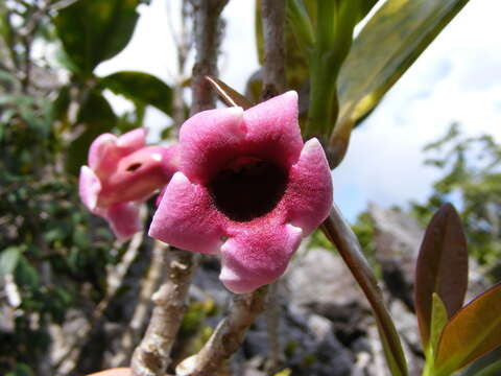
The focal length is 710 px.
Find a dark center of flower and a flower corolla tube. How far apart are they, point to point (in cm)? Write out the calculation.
Dark center of flower: pixel (247, 188), depth ≈ 12.3 cm
Flower corolla tube: pixel (245, 191), depth ≈ 12.3 cm
Gap across the image ≈ 0.1 cm
Depth gap = 12.3 - 12.3 = 0.0 cm
Total distance = sqrt(gap across the image^2 + depth gap^2) = sqrt(0.1^2 + 0.0^2) = 0.1 cm
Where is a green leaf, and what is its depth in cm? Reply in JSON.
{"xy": [440, 267], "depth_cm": 15.7}
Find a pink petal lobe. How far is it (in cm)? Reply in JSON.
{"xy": [309, 188], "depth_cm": 11.4}
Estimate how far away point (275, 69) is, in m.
0.141
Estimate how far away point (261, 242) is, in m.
0.114
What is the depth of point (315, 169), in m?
0.114
